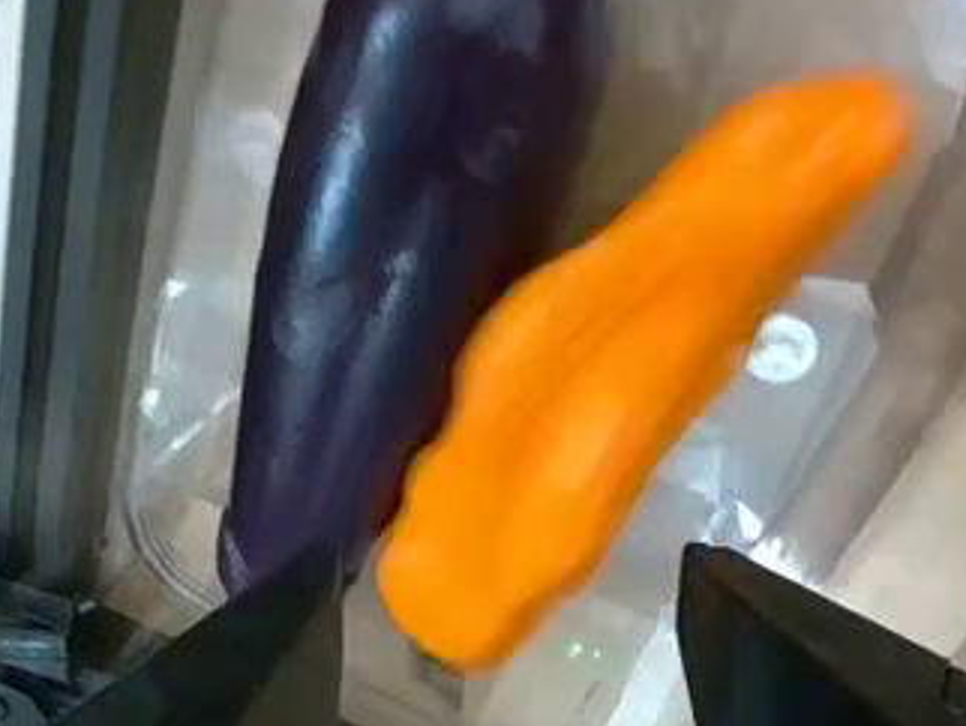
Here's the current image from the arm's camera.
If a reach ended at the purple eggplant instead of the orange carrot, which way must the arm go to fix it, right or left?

Right.

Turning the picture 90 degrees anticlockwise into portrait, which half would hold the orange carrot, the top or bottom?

Top.

